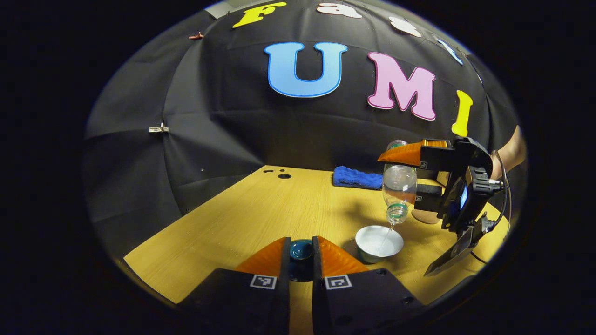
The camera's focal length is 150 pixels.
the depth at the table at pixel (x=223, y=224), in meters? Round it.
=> Roughly 0.28 meters.
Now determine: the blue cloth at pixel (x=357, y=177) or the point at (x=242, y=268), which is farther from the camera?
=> The blue cloth at pixel (x=357, y=177), by depth.
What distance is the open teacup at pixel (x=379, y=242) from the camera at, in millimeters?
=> Roughly 192 millimeters from the viewpoint.
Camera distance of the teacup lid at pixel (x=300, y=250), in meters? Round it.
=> I'd say 0.11 meters.
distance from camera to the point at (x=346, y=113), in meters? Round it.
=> The point at (x=346, y=113) sits about 0.53 meters away.
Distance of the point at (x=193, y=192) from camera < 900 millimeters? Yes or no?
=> Yes
